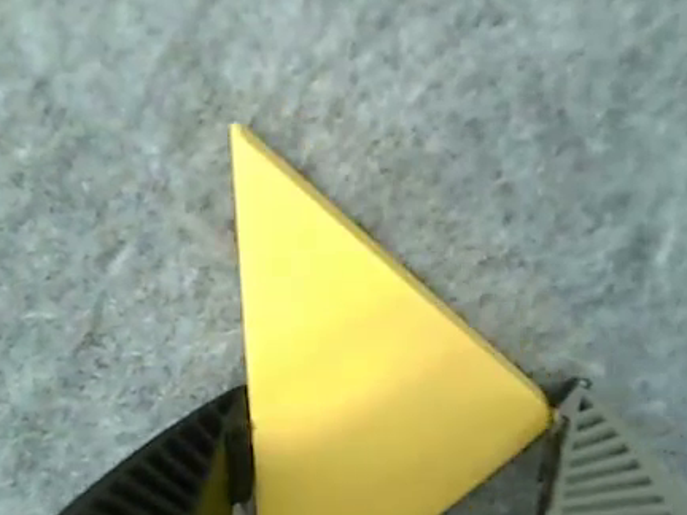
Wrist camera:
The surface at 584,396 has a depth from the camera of 11.6cm.
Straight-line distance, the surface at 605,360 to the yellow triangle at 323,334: 4.8cm.
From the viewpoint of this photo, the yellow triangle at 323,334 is 10.6cm away.
